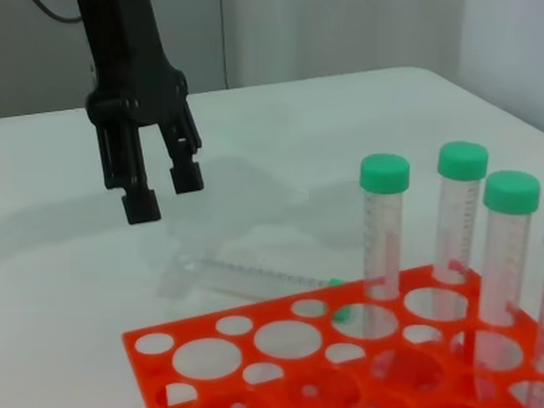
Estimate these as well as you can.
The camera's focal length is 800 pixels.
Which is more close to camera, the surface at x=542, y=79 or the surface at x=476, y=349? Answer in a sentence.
In this photo, of the surface at x=542, y=79 and the surface at x=476, y=349, the one closer to the camera is the surface at x=476, y=349.

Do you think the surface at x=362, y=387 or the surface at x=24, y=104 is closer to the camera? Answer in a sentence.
Comparing how far the surface at x=362, y=387 and the surface at x=24, y=104 are from the camera, the nearer is the surface at x=362, y=387.

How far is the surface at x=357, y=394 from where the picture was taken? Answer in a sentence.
By my estimate, the surface at x=357, y=394 is 0.341 m from the camera.

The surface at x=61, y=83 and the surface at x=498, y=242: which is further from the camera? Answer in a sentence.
Comparing the surface at x=61, y=83 with the surface at x=498, y=242, the object at greater depth is the surface at x=61, y=83.

